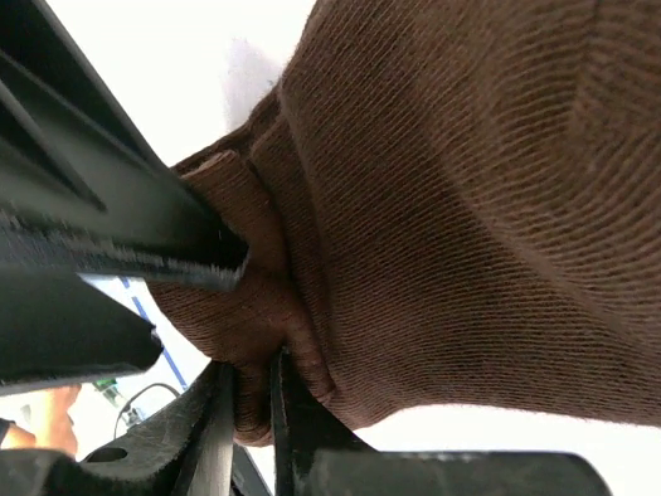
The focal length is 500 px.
<question>What distance lies between the dark brown fabric sock and the tips of the gripper?</question>
<answer>It measures 84mm.</answer>
